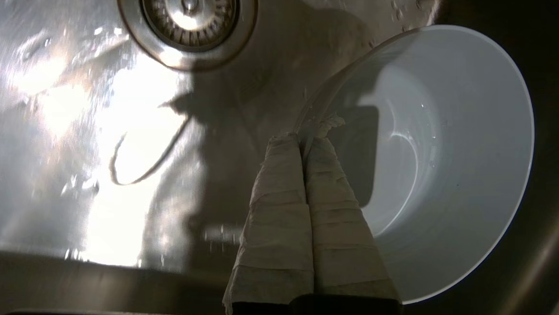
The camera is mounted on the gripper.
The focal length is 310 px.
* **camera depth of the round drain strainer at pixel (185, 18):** 0.276m
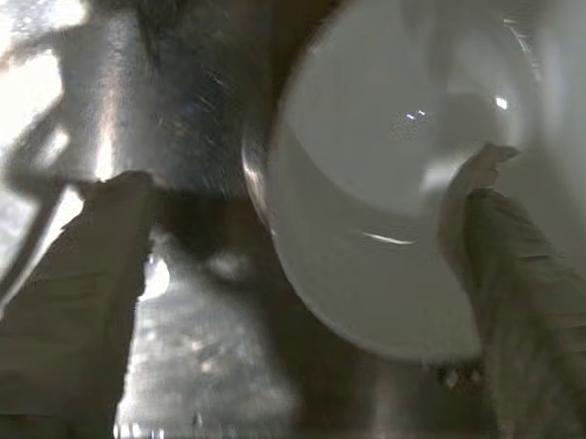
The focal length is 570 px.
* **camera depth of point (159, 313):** 0.203m
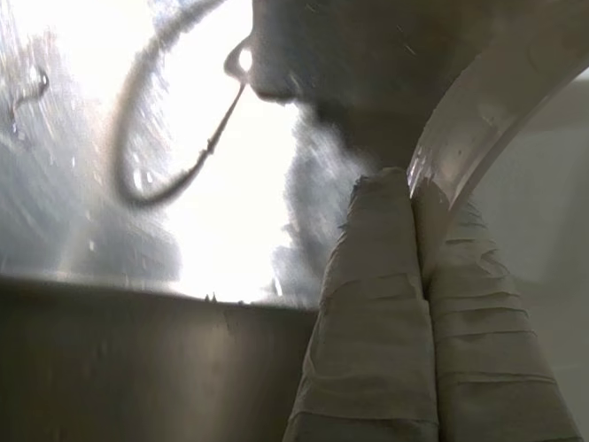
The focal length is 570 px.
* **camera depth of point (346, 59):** 0.249m
